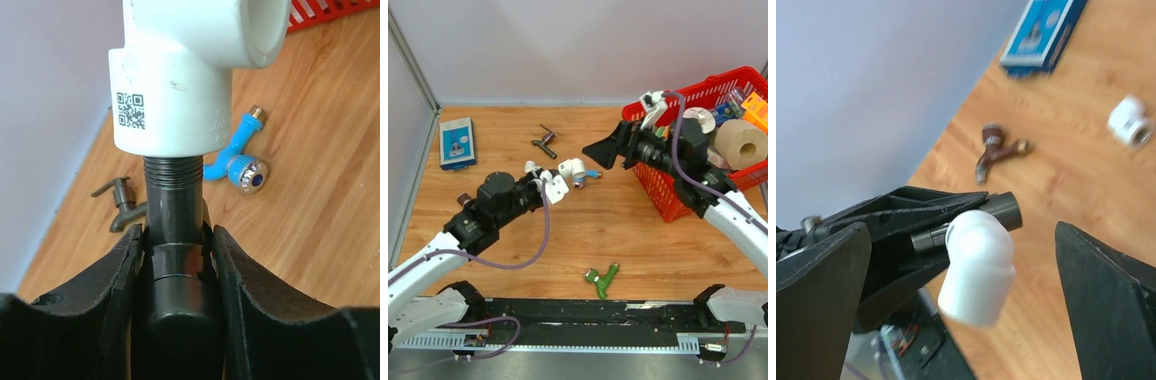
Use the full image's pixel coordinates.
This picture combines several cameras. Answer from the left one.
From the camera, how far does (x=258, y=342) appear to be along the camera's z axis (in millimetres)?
69

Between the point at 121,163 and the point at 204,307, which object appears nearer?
the point at 204,307

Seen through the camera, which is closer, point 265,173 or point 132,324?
point 132,324

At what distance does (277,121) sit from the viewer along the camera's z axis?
406mm

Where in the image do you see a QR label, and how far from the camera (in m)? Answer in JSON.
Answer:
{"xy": [130, 109], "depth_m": 0.093}

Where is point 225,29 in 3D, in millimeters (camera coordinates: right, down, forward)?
(8, -38, 80)

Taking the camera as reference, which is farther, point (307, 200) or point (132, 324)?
point (307, 200)

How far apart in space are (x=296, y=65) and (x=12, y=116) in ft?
1.45

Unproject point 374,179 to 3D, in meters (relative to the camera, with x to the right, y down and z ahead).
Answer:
(0.173, -0.009, 0.322)

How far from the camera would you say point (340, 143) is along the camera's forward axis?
35.3 centimetres

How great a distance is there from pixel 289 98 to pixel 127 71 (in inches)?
13.80

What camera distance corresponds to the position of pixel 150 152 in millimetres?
96

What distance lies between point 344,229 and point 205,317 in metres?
0.28

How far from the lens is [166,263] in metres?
0.10

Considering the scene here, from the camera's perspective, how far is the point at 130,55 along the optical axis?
0.09 metres

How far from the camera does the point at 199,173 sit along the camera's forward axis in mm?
109

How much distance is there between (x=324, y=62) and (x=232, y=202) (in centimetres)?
19.1

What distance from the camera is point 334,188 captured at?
34.3cm
